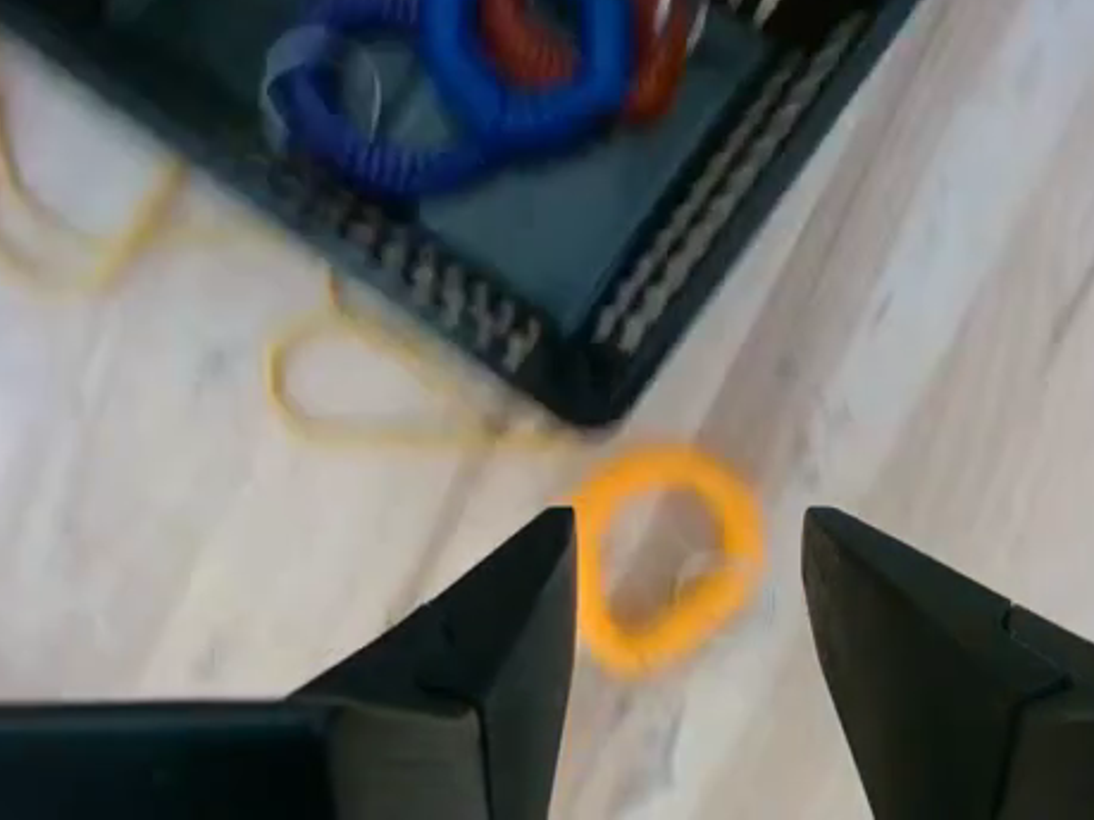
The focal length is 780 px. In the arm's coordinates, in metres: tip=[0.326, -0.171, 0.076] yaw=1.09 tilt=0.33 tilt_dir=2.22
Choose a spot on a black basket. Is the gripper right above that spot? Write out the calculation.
Black basket: pixel (825, 8)
Where the gripper would land: (614, 463)
Error right in the picture ≈ 0.040 m
Error up in the picture ≈ 0.096 m
Picture right, in the arm's axes = (cos(yaw), sin(yaw)) = (cos(1.09), sin(1.09)) = (0.462, 0.887)
Picture up, in the arm's axes = (-sin(yaw), cos(yaw)) = (-0.887, 0.462)
Move = error right × picture right + error up × picture up = 0.040 × (0.462, 0.887) + 0.096 × (-0.887, 0.462) = (-0.067, 0.080) m
New position = tip + move = (0.326, -0.171) + (-0.067, 0.080) = (0.259, -0.091) m
Length of the move = √((-0.067)² + 0.080²) = 0.104 m
Lined up (within 0.02 m)? 0.104 ≥ 0.02, so no
